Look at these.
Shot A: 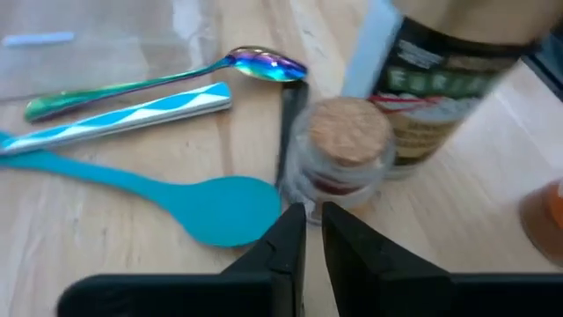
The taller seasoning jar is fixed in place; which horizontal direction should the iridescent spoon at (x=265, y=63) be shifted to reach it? right
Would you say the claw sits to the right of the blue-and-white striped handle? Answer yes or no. yes
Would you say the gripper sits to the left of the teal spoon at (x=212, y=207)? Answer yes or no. no
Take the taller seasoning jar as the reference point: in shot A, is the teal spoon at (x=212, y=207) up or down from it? down
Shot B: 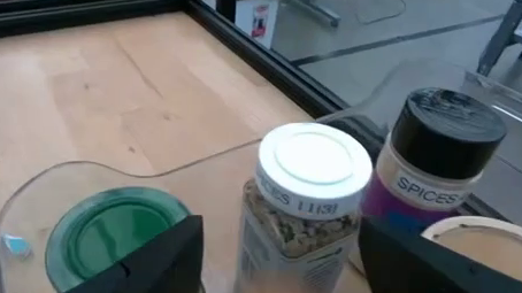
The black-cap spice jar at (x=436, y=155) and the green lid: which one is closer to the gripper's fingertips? the green lid
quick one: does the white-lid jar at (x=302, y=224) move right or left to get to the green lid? left
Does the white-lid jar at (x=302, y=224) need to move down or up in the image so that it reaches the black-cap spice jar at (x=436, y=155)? up
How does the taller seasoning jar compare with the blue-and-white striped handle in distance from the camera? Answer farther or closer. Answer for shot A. closer
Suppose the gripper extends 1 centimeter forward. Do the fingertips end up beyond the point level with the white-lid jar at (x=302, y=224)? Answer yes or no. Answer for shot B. no
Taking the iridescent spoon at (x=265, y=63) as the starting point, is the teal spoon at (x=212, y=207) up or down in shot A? down
